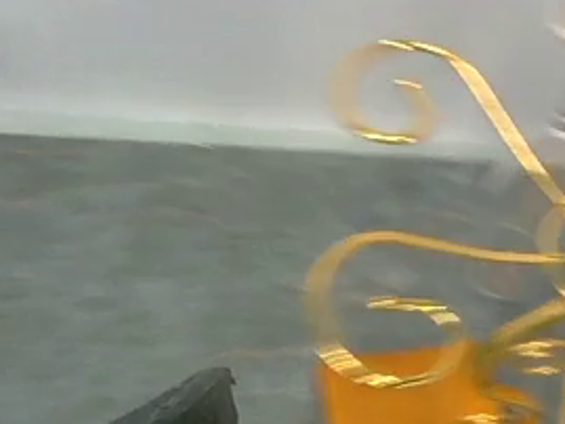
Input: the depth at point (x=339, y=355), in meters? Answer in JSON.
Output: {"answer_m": 0.636}
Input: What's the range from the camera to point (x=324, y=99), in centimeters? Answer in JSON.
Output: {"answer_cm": 74.6}
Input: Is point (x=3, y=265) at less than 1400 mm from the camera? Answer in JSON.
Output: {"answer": true}
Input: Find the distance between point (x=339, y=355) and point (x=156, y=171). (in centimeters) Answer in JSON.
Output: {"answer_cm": 20.6}
